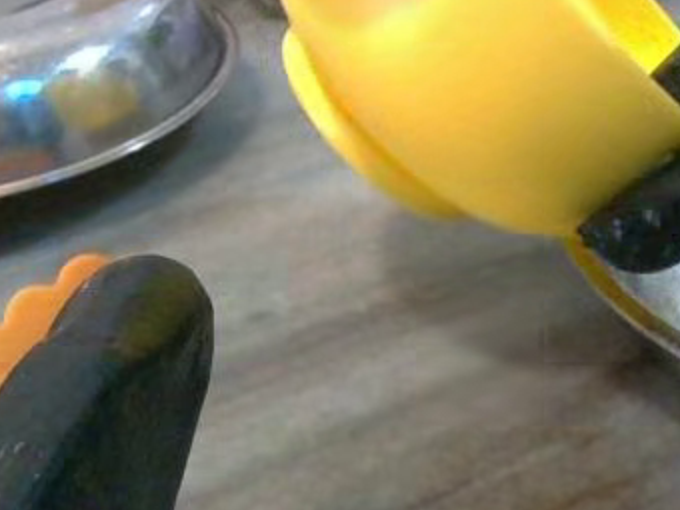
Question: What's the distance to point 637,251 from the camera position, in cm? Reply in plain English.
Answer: 13.0 centimetres from the camera.

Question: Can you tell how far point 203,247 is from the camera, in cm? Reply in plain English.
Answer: 24.9 centimetres.

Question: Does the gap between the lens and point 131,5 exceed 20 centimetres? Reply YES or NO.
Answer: YES

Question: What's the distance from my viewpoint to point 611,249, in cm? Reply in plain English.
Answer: Estimated at 13.4 centimetres.

